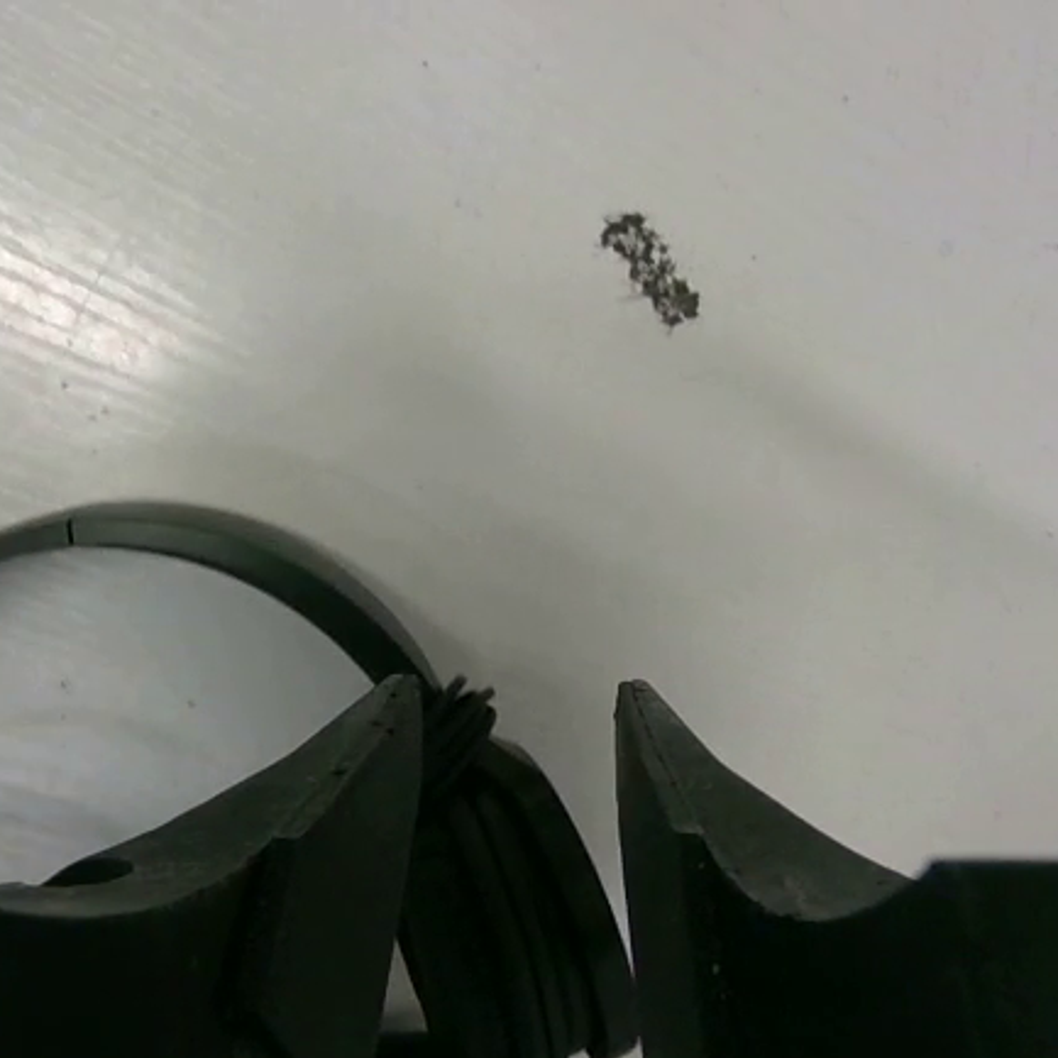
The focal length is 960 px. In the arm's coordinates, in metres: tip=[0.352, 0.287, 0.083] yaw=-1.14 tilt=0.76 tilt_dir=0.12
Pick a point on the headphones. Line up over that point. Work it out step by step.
Headphones: at (511, 946)
Going straight down, the gripper lands at: (441, 618)
Gap right in the picture ≈ 0.003 m
Gap up in the picture ≈ -0.050 m
Picture right, in the arm's axes = (cos(yaw), sin(yaw)) = (cos(-1.14), sin(-1.14)) = (0.418, -0.909)
Picture up, in the arm's axes = (-sin(yaw), cos(yaw)) = (0.909, 0.418)
Move = gap right × picture right + gap up × picture up = 0.003 × (0.418, -0.909) + (-0.050) × (0.909, 0.418) = (-0.044, -0.024) m
Target = tip + move = (0.352, 0.287) + (-0.044, -0.024) = (0.308, 0.263) m
Distance to move = √((-0.044)² + (-0.024)²) = 0.050 m
Lined up before moving (within 0.02 m)? 0.050 ≥ 0.02, so no
